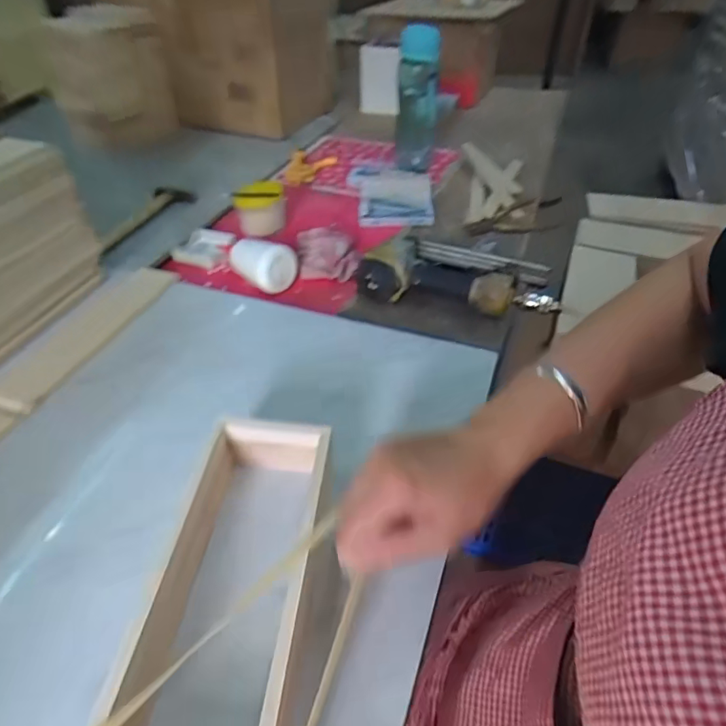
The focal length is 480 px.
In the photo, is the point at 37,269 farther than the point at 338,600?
Yes

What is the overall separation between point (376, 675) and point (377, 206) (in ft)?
2.331

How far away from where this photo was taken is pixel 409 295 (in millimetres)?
639

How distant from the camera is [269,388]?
51.9 cm

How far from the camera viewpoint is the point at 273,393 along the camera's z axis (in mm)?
512

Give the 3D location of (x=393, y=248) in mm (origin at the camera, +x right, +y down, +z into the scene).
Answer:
(41, -154, 657)

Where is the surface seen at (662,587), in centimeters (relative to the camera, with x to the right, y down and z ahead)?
(10.4, 7.8, 16.6)

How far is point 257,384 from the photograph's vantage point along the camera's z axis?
0.526 metres

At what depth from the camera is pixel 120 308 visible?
67.4 centimetres

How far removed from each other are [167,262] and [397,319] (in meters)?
0.385

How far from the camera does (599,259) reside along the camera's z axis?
84.1cm

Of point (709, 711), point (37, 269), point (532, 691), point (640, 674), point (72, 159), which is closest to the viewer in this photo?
point (709, 711)

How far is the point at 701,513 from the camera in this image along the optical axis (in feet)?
0.536

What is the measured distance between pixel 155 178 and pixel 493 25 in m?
0.954

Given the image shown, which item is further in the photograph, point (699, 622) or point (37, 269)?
point (37, 269)

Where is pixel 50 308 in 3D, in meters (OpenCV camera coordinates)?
(-0.386, -0.067, 0.591)

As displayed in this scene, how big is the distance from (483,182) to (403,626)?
839mm

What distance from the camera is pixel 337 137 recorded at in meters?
1.142

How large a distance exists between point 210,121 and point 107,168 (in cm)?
31.7

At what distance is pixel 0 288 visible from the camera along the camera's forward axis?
528 millimetres

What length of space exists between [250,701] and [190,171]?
1.030 meters

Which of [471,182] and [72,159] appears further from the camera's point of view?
[72,159]

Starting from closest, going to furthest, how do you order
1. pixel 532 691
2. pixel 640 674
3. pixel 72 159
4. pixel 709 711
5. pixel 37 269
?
pixel 709 711 → pixel 640 674 → pixel 532 691 → pixel 37 269 → pixel 72 159
